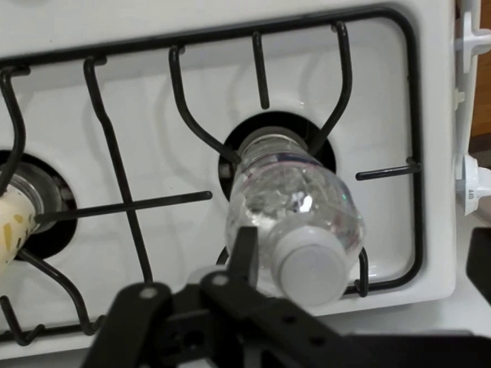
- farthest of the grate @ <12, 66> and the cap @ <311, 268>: grate
